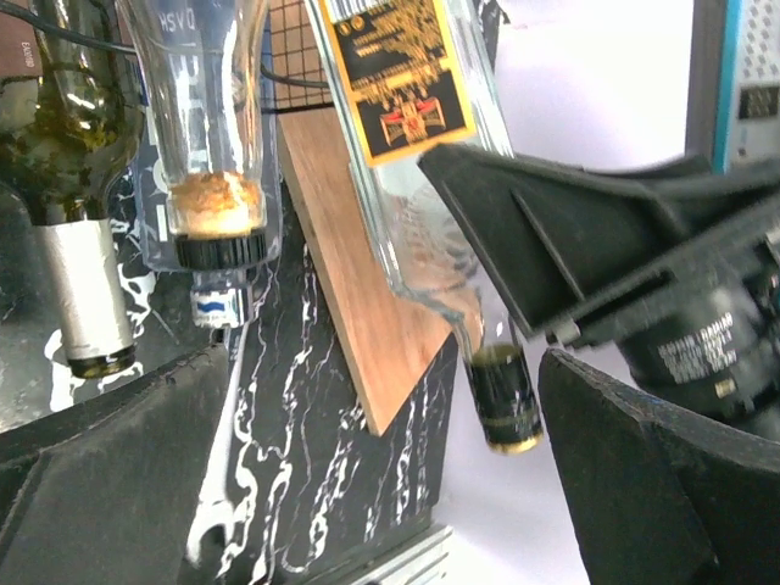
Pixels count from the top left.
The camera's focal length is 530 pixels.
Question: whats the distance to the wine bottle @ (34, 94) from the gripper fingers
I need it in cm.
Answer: 17 cm

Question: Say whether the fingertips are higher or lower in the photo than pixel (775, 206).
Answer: lower

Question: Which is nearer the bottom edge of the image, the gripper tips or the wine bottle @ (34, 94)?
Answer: the gripper tips

